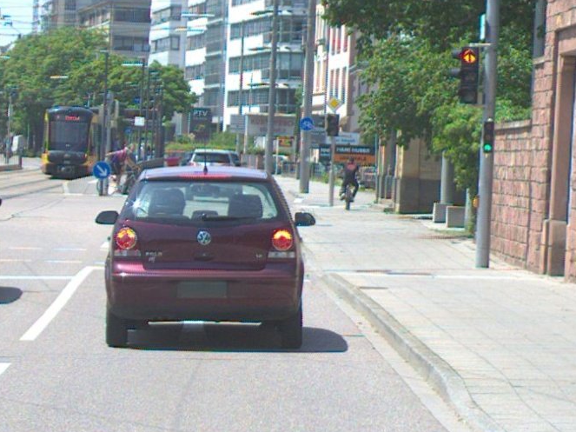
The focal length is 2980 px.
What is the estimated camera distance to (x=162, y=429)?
1653 centimetres

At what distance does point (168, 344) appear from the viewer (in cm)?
2368

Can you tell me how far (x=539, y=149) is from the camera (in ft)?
147

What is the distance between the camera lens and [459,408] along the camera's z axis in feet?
59.8

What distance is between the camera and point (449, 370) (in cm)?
2117

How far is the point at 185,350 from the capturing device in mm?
23263

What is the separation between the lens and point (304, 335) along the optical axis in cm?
2495

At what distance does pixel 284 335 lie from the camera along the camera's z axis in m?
25.0
